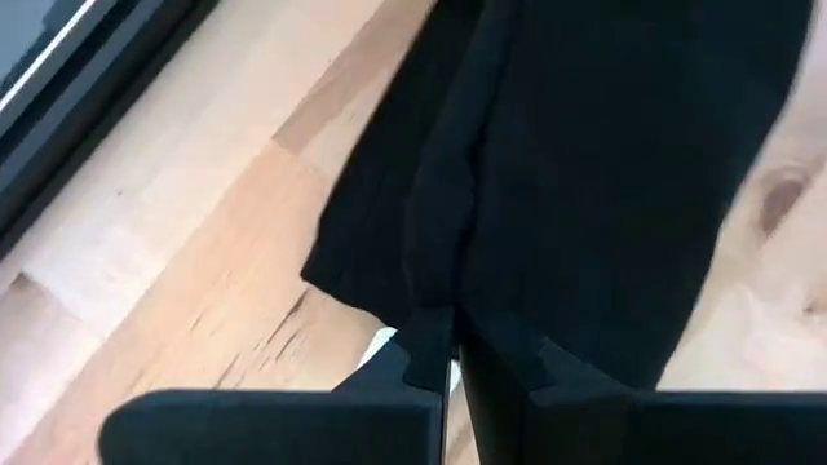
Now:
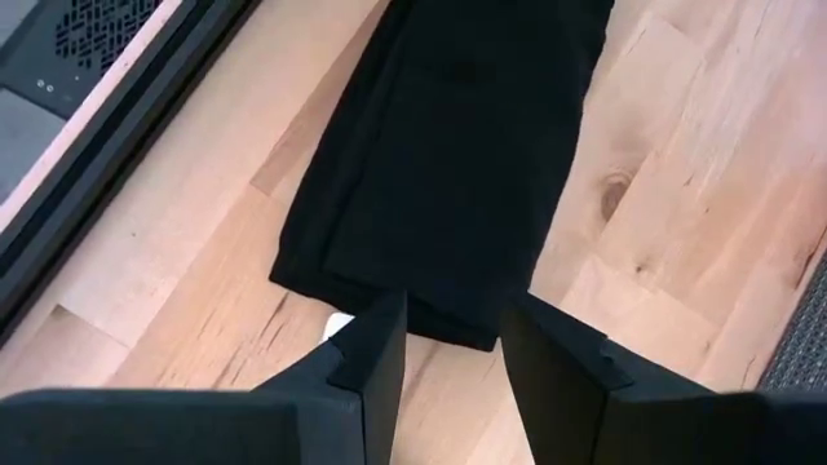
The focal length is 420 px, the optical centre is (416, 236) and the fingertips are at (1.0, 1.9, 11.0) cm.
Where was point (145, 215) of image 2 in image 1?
[137, 168]
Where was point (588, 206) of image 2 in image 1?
[744, 209]
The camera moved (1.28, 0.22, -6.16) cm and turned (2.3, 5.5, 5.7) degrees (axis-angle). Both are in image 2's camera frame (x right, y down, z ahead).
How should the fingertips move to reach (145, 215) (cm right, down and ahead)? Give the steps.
Same point in image 1: (137, 168)
Lens distortion: small
Corrected for the turn = (137, 168) rotated by (-2.3, -5.5, -5.7) degrees = (71, 213)
Parallax in x = 71 - 145 = -74 px
Pixels from centre = 71 - 416 = -345 px
Depth = (focal length · move right - pixels from centre · move ahead) / parallax = (420 · 1.28 - (-345) · (-6.16)) / (-74) = (537.6 - 2125.2) / (-74) = -1587.6 / (-74) = 21.5 cm
Right of the camera ≈ -14.1 cm
Down from the camera ≈ -1.1 cm
Offset = (right, down, depth) - fingertips = (-14.1, -1.1, 21.5) - (1.0, 1.9, 11.0) = (-15.1, -3.0, 10.5) cm
Between the fingers? no
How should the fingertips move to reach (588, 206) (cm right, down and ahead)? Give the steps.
Same point in image 1: (744, 209)
Lens distortion: small
Corrected for the turn = (744, 209) rotated by (-2.3, -5.5, -5.7) degrees = (680, 199)
Parallax in x = 680 - 588 = 92 px
Pixels from centre = 680 - 416 = 264 px
Depth = (focal length · move right - pixels from centre · move ahead) / parallax = (420 · 1.28 - 264 · (-6.16)) / 92 = (537.6 - (-1626.24)) / 92 = 2163.84 / 92 = 23.5 cm
Right of the camera = (x - centre x) · depth / focal length = (588 - 416) · 23.5 / 420 = 9.6 cm
Down from the camera = (y - centre y) · depth / focal length = (206 - 236) · 23.5 / 420 = -1.7 cm
Offset = (right, down, depth) - fingertips = (9.6, -1.7, 23.5) - (1.0, 1.9, 11.0) = (8.6, -3.6, 12.5) cm
Between the fingers? no
